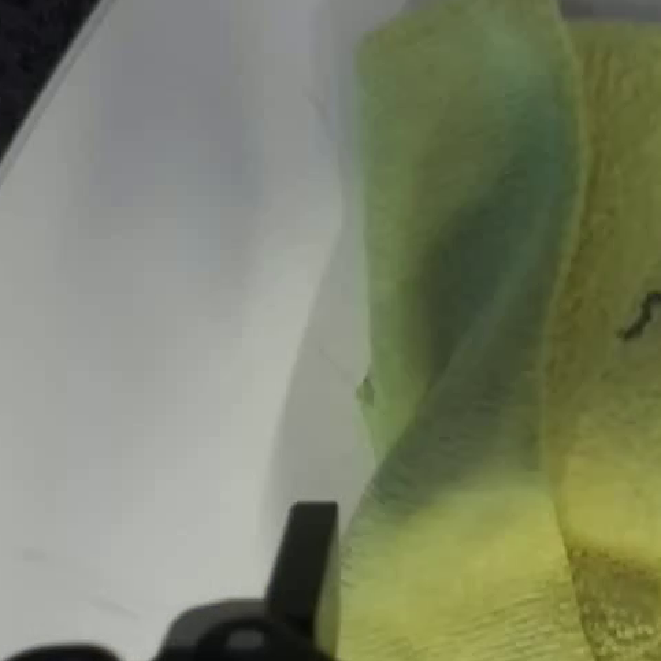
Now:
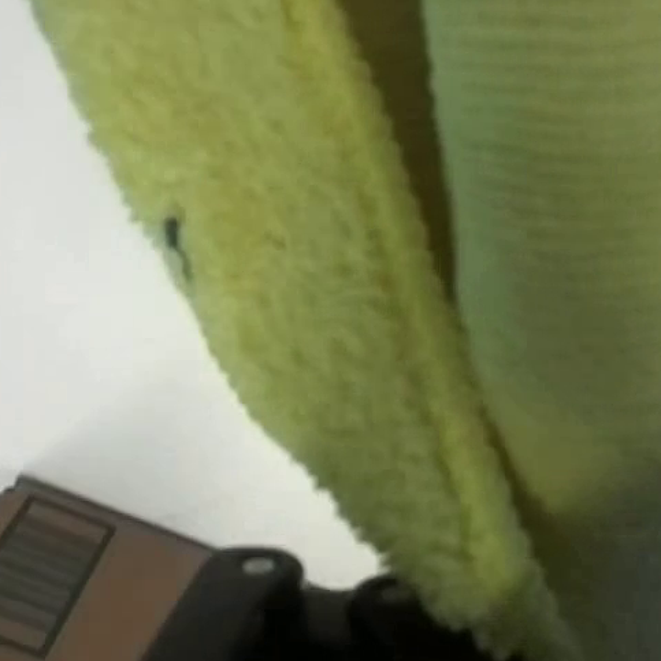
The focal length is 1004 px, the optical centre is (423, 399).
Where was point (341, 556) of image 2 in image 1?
out of view
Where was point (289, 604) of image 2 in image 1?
on the gripper
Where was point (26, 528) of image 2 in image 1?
out of view
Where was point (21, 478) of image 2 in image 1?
out of view
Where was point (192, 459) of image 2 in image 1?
out of view
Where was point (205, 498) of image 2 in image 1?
out of view
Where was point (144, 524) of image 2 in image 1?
out of view
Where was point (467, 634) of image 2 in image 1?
on the gripper
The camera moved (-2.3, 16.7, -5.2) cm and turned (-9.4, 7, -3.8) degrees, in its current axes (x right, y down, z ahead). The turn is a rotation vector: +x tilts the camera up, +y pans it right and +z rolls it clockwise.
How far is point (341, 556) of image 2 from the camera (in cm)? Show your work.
Match in image 1: out of view, so can't triangulate
Estimated depth ~ 44.2 cm
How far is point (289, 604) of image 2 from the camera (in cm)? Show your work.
Match in image 1: it moves with the camera, so can't triangulate
Estimated depth ~ 12.2 cm
